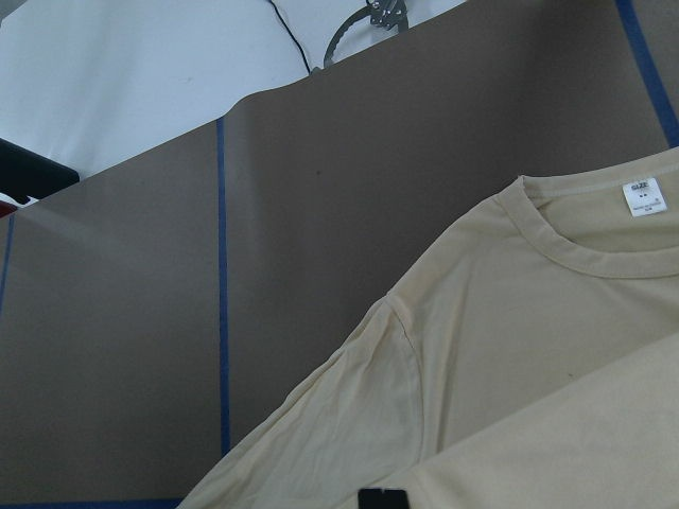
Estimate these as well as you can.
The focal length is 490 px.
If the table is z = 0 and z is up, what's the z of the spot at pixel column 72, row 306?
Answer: ~0 centimeters
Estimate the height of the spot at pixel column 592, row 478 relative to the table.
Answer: ~10 centimeters
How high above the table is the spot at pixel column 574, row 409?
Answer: ~9 centimeters
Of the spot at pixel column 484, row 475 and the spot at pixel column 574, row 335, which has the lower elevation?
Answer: The spot at pixel column 574, row 335
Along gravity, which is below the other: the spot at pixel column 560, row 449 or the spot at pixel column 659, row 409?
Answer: The spot at pixel column 659, row 409
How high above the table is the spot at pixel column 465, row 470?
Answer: ~16 centimeters
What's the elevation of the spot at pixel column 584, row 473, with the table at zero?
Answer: ~10 centimeters
